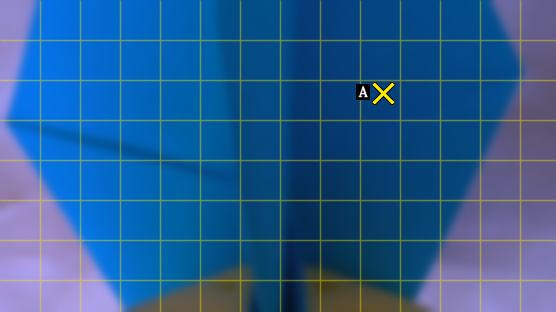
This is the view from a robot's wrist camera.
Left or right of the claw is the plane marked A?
right
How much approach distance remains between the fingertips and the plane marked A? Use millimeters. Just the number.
14
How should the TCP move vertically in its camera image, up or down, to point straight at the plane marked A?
up
